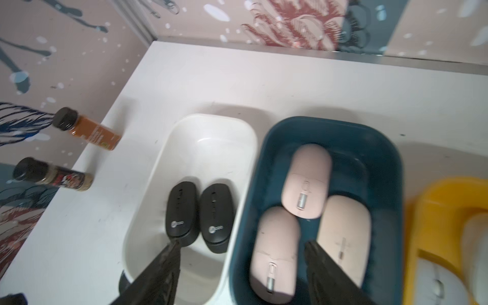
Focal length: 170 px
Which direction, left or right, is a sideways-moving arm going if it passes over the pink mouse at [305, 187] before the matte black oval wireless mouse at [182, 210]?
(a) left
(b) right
(a)
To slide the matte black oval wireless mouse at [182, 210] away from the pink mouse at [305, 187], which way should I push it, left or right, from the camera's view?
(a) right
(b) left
(b)
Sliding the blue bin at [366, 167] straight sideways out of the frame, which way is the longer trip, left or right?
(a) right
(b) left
(b)
